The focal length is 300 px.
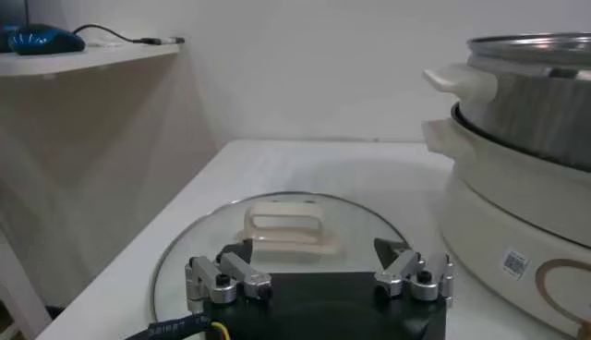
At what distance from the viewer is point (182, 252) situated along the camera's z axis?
0.353m

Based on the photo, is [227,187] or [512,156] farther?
[227,187]

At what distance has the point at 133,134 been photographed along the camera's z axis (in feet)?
2.392

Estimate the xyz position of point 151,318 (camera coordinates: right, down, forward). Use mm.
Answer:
(-134, 133, 275)

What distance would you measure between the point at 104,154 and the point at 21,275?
414 mm

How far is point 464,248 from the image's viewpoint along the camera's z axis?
1.007ft

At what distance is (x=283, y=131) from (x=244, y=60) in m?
0.171

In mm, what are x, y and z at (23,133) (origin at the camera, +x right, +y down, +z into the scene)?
(-700, -100, 765)

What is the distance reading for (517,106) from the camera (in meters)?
0.226

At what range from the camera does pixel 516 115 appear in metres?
0.228

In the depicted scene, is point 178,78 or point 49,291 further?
point 49,291

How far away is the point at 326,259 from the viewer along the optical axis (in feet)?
1.111

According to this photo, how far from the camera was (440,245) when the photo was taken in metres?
0.356

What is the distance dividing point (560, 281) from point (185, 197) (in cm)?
45.1

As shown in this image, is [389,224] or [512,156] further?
[389,224]

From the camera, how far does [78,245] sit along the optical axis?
0.916 m

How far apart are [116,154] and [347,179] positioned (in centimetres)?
59.8

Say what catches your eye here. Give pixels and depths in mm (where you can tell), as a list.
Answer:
- steamer (526, 222): 242 mm
- glass lid (316, 250)
